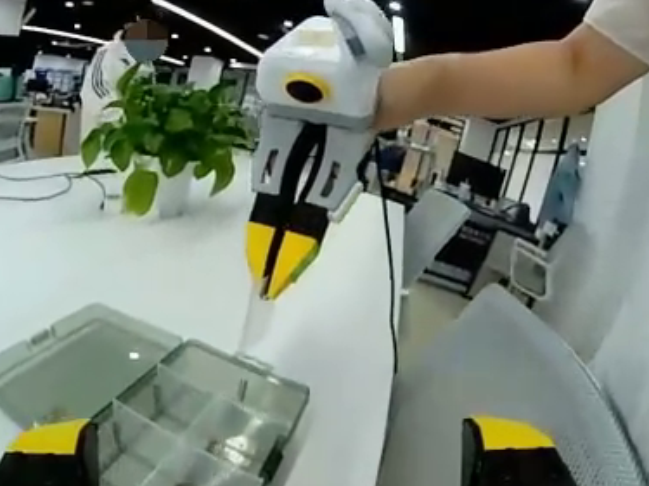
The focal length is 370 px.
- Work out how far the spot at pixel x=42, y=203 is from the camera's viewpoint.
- ~58.9 centimetres
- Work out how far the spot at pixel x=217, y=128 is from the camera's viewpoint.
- ~65.5 centimetres
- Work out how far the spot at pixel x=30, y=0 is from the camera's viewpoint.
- ~314.0 centimetres
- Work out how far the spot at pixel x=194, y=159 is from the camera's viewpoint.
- ~66.8 centimetres
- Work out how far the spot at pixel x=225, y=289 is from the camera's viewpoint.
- ~49.0 centimetres
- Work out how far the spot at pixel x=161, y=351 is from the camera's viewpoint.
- ~28.5 centimetres
